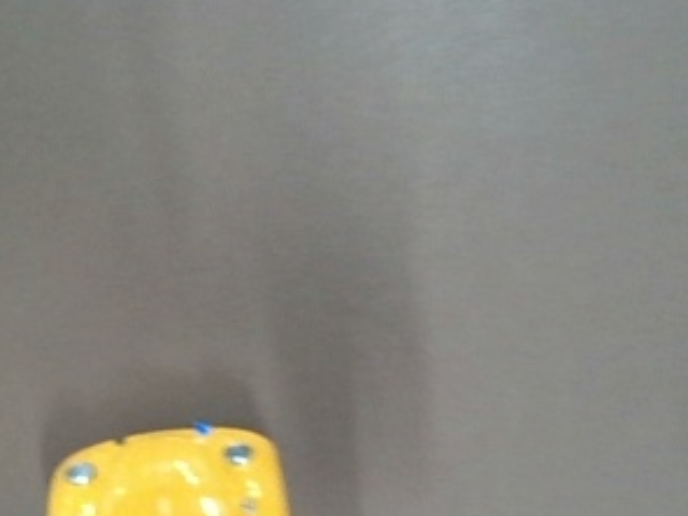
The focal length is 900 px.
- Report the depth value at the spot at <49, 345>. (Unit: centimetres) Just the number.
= 18.1
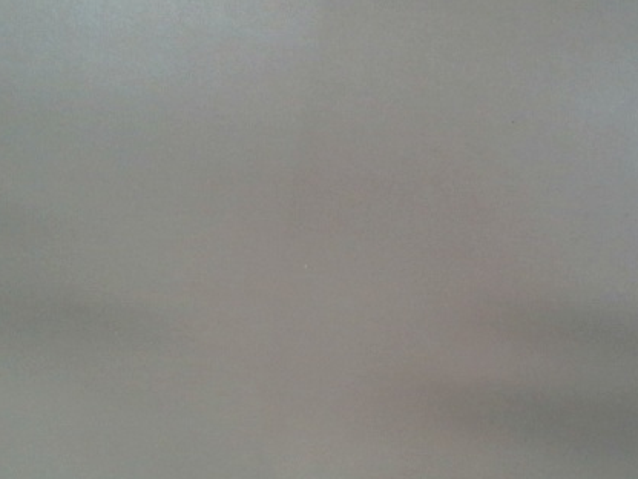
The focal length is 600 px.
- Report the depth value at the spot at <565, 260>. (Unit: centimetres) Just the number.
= 51.4
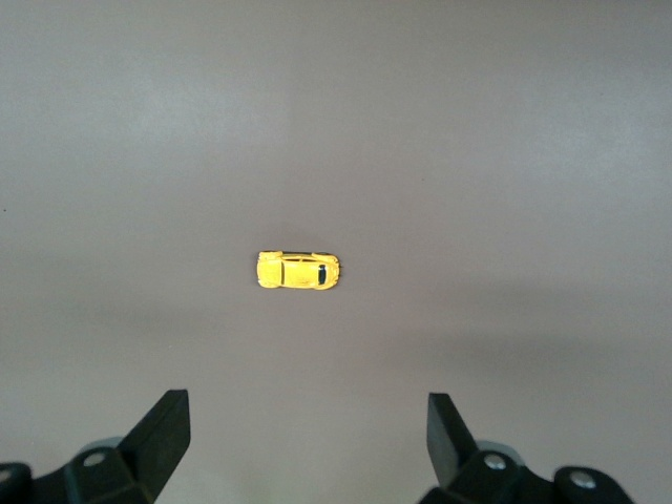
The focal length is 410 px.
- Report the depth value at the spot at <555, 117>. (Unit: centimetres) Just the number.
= 49.0
